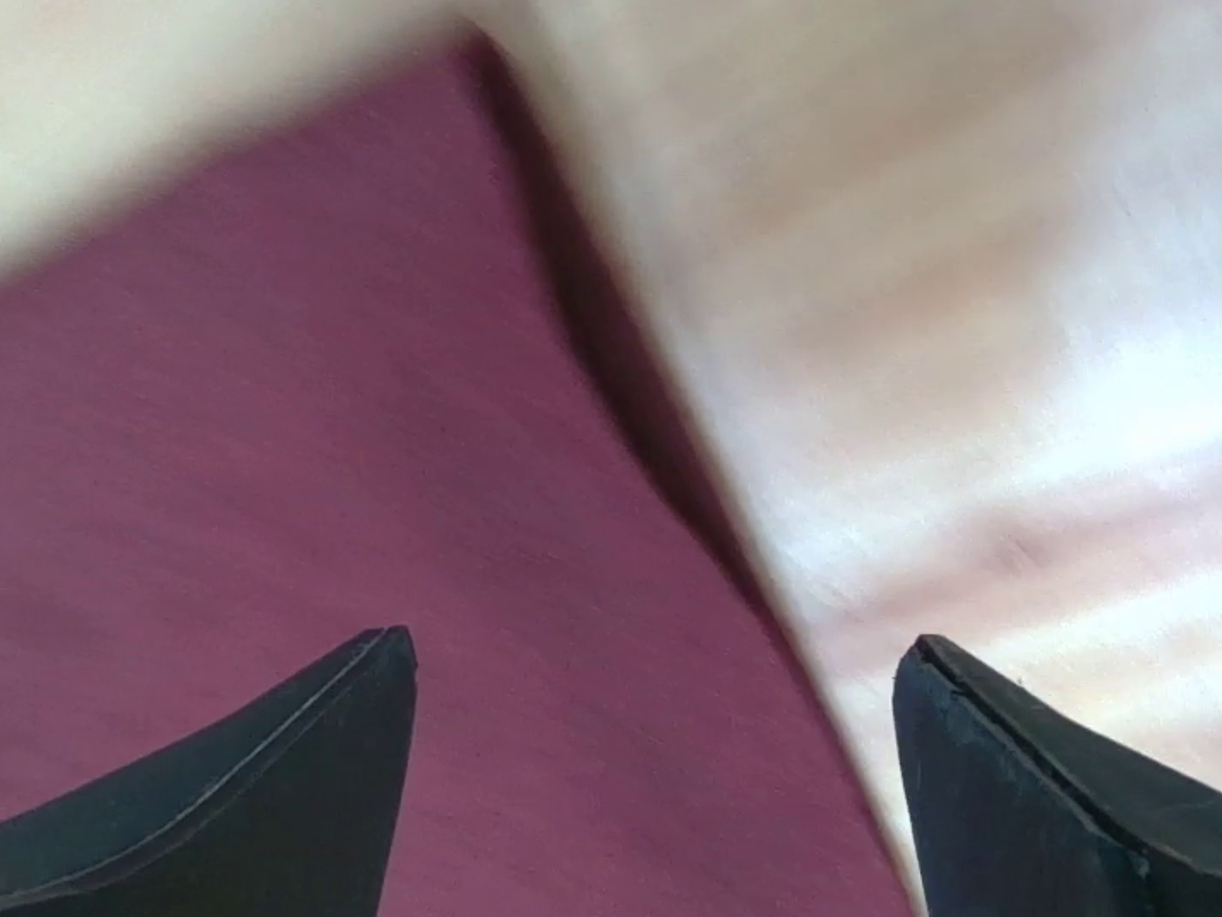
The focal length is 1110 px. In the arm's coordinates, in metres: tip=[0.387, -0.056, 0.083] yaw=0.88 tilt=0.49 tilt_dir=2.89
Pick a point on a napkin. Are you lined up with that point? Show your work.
Napkin: pixel (86, 533)
Where the gripper would land: (733, 463)
Gap right in the picture ≈ -0.155 m
Gap up in the picture ≈ -0.031 m
Picture right, in the arm's axes = (cos(yaw), sin(yaw)) = (cos(0.88), sin(0.88)) = (0.637, 0.771)
Picture up, in the arm's axes = (-sin(yaw), cos(yaw)) = (-0.771, 0.637)
Move = gap right × picture right + gap up × picture up = -0.155 × (0.637, 0.771) + (-0.031) × (-0.771, 0.637) = (-0.075, -0.139) m
Goal = tip + move = (0.387, -0.056) + (-0.075, -0.139) = (0.312, -0.195) m
Length of the move = √((-0.075)² + (-0.139)²) = 0.158 m
Lined up (within 0.02 m)? 0.158 ≥ 0.02, so no
